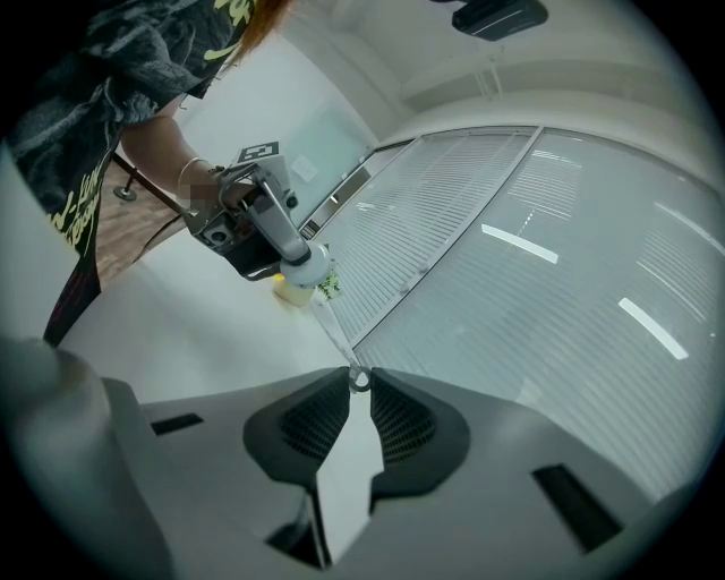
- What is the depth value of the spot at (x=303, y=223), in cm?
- about 212.5cm
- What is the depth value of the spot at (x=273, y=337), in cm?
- about 32.8cm
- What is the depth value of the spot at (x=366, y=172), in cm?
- about 203.5cm
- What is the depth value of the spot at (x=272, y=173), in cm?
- about 17.5cm
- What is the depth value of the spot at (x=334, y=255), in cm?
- about 102.3cm
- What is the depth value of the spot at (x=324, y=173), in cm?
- about 191.2cm
